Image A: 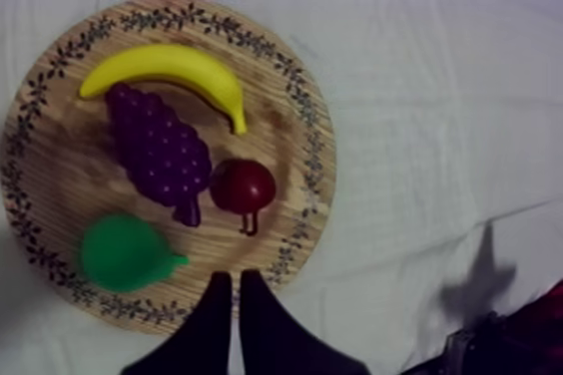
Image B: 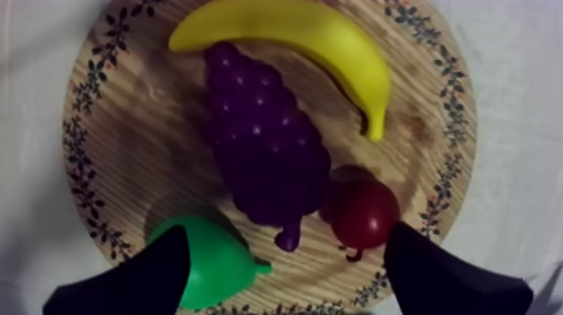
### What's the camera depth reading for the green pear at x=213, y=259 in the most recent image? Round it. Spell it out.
Nineteen centimetres.

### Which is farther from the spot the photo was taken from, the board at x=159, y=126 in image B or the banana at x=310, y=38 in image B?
The board.

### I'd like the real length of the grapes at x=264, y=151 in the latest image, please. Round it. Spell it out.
Twelve centimetres.

